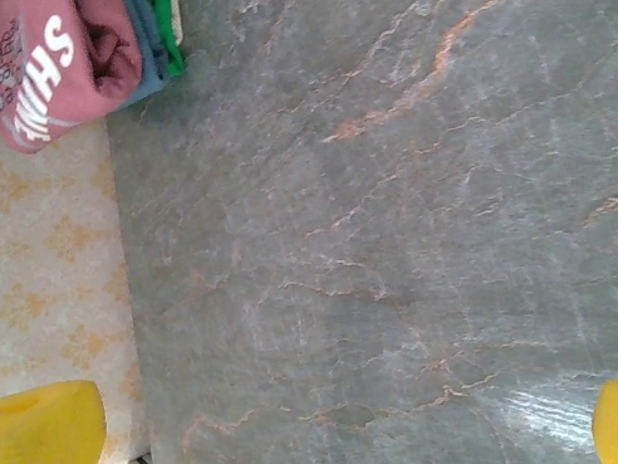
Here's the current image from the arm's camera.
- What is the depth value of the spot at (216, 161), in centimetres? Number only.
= 41.2
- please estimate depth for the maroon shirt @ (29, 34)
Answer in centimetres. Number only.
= 37.6
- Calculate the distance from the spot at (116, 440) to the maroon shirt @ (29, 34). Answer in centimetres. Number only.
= 54.2
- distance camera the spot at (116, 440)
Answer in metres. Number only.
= 0.697
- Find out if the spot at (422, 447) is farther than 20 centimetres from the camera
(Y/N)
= Y
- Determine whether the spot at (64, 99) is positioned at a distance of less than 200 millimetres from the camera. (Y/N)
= N
